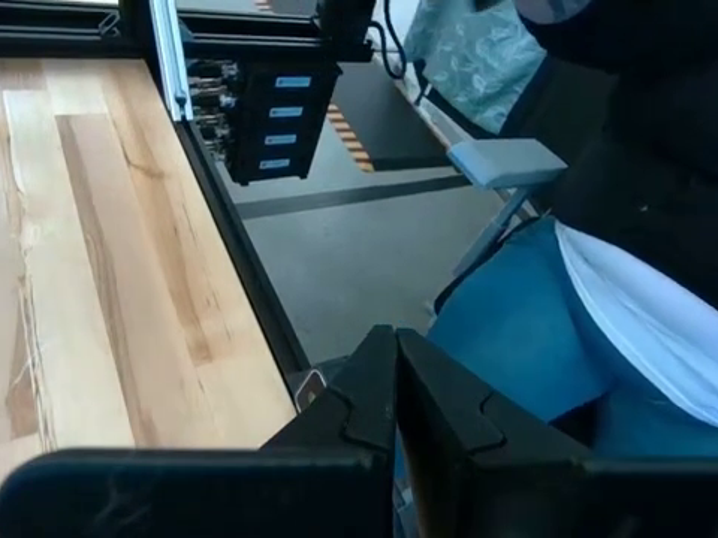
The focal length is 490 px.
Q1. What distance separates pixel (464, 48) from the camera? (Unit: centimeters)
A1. About 211.3 cm from the camera.

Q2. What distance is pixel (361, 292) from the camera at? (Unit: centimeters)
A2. Maybe 149.6 cm.

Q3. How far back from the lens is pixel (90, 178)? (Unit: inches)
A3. 14.9 in or so.

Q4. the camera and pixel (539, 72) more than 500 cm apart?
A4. no

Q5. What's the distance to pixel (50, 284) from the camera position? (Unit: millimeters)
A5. Close to 311 mm.

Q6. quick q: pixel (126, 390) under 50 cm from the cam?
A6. yes

